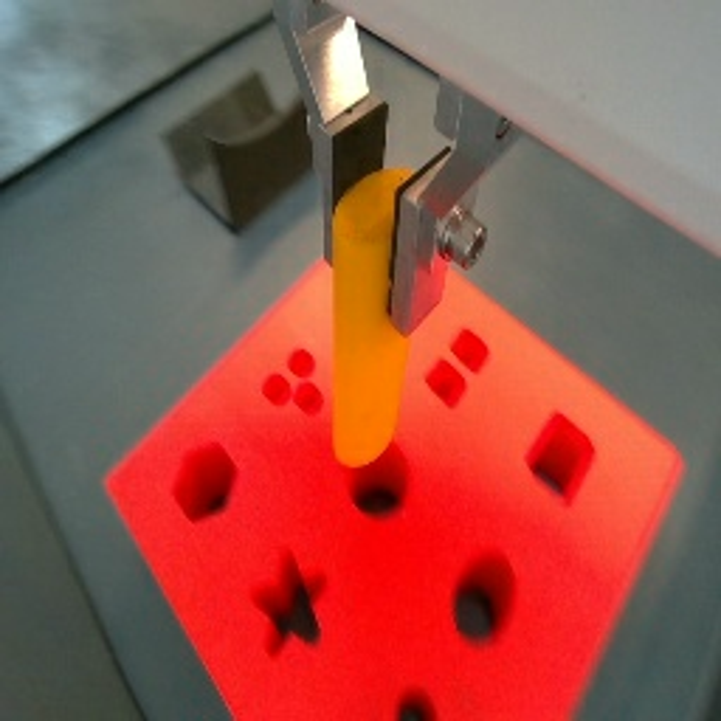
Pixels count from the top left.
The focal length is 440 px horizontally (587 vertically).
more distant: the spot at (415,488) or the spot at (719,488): The spot at (719,488).
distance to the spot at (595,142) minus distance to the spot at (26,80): -392 mm.
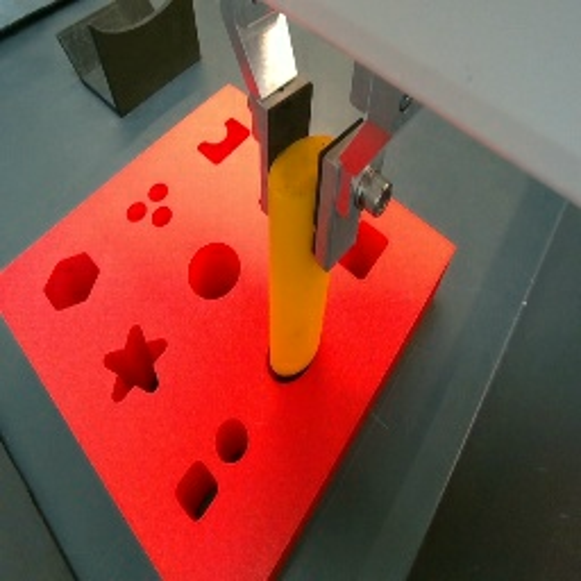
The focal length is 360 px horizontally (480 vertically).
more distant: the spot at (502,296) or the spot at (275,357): The spot at (502,296).
